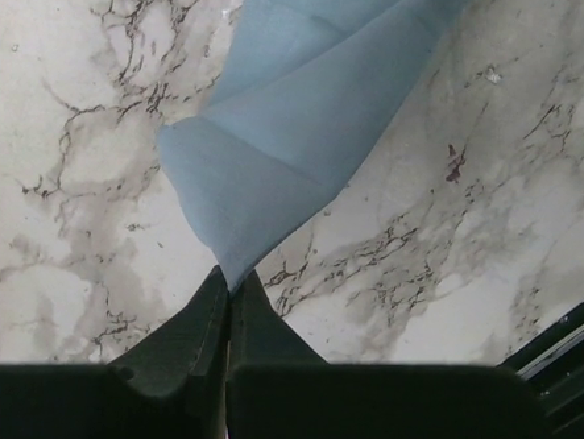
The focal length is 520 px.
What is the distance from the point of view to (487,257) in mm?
205

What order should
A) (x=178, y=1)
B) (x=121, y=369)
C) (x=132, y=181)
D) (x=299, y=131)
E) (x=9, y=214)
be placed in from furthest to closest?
(x=9, y=214) > (x=132, y=181) > (x=178, y=1) > (x=299, y=131) > (x=121, y=369)

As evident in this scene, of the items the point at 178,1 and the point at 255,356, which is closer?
the point at 255,356

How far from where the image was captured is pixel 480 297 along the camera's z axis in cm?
21.5

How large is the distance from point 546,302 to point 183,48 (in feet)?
0.560

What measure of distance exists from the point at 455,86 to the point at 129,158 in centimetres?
12.8

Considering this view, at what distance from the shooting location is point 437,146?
186 mm

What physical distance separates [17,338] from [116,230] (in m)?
0.113

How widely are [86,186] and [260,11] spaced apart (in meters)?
0.110

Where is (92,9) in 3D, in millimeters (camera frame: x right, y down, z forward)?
(-72, -76, 182)

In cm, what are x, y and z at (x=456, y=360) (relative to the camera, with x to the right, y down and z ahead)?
(7.3, 6.3, 23.4)

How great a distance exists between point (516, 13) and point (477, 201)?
0.214 feet

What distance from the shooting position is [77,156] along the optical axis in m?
0.215

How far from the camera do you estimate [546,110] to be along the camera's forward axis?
0.173m

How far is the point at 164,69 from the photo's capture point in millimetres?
188

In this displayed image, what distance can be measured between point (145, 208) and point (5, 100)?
0.073m

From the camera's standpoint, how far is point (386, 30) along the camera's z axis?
16.0 cm

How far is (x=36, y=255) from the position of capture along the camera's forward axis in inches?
9.83

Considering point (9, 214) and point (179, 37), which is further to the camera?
point (9, 214)

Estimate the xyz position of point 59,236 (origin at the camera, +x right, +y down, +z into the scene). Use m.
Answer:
(-0.111, 0.008, 0.240)

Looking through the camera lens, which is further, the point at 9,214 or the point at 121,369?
the point at 9,214

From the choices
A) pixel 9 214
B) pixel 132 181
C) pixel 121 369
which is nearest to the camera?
pixel 121 369

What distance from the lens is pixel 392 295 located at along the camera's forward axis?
222mm
